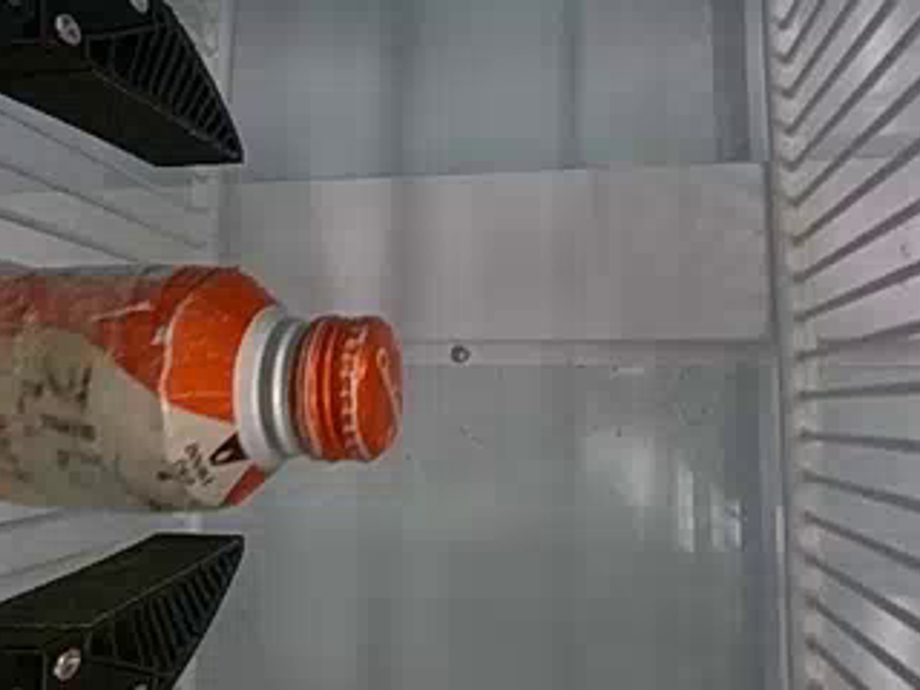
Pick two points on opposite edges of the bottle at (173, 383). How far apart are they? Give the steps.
Physical size ≈ 5.9 cm
Opposite edges: (173, 265), (173, 510)
Apparent size = 510 - 265 = 245 px
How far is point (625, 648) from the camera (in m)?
0.288
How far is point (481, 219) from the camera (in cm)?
31.0
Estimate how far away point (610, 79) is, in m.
0.325
